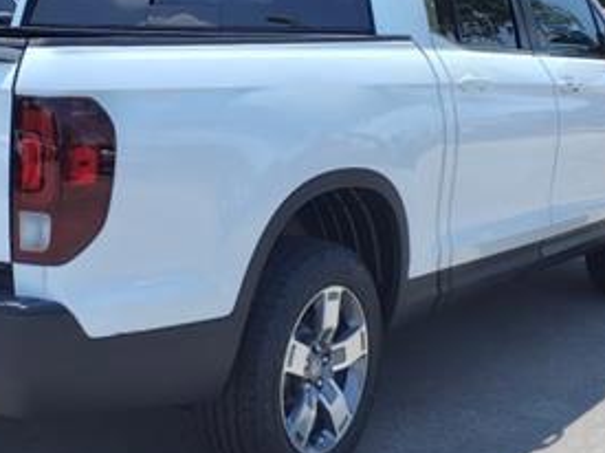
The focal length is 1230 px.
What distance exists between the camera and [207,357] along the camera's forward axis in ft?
11.5

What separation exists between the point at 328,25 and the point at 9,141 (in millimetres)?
1780

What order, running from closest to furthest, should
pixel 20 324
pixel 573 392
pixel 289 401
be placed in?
1. pixel 20 324
2. pixel 289 401
3. pixel 573 392

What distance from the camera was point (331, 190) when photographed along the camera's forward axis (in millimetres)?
3951

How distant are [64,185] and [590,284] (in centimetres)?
476

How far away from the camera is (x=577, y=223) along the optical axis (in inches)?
230

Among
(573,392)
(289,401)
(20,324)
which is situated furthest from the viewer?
(573,392)

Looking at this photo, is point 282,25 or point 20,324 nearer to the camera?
point 20,324

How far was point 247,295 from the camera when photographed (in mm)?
3618

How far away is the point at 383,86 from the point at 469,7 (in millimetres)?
1042

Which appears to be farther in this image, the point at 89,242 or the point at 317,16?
the point at 317,16

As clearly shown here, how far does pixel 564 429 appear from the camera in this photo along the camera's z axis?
4.86 m

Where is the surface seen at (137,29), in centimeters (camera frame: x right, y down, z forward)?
(-66, -78, 484)

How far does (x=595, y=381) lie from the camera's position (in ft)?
18.0

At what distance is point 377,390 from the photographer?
17.1 feet

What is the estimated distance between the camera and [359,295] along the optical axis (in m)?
4.18

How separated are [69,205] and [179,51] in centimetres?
58

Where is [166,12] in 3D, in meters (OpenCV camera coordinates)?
(-0.55, -0.86, 4.87)

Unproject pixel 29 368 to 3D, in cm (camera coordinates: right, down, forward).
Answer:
(-70, 36, 310)

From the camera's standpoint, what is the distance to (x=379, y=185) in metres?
4.17

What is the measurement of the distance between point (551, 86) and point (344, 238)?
1507mm

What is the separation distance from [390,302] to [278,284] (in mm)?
781
